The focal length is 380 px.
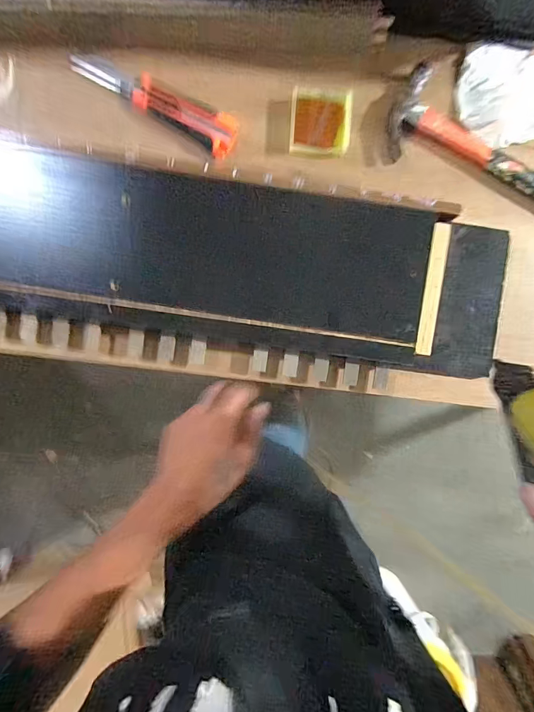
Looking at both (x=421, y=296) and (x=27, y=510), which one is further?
(x=27, y=510)

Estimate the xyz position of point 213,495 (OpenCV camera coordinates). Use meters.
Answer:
(-0.048, 0.127, 0.346)

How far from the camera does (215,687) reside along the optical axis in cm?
20.8

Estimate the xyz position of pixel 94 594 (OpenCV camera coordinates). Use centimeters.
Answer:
(-13.6, 18.9, 30.2)

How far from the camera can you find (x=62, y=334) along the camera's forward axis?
46.0 centimetres

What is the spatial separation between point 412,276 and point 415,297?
25 millimetres

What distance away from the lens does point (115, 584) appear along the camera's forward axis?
310mm

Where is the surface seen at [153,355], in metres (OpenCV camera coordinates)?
(-0.136, 0.000, 0.460)

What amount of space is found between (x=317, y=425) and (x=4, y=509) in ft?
3.967

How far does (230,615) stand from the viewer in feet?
1.021

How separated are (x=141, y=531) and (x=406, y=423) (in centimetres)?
124.7

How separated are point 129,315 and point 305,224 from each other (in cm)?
22.7

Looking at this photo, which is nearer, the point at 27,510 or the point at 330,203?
the point at 330,203

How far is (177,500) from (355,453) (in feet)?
4.079

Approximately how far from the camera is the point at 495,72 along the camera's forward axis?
0.443 meters

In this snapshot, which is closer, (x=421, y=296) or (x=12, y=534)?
(x=421, y=296)

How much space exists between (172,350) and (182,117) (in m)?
0.271

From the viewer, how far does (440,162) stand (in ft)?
1.497

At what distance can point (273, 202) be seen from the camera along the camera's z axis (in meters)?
0.433

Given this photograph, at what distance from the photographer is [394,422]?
1.419 m

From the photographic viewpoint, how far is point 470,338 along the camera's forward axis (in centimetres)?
45.8
